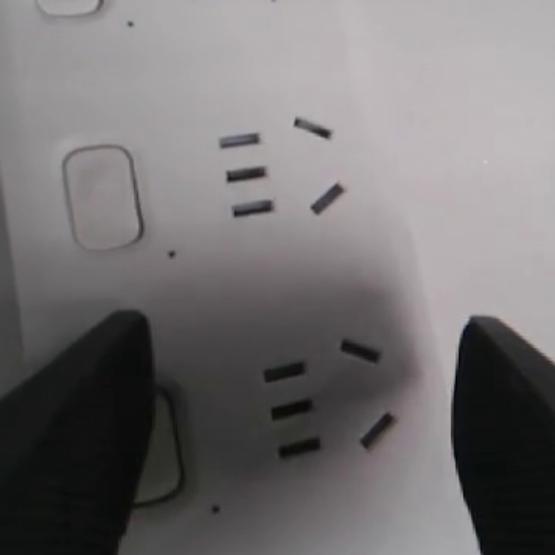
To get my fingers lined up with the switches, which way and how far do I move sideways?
left: 3.3 cm
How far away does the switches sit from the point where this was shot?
~12.7 cm
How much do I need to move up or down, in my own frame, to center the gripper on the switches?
up: 2.9 cm
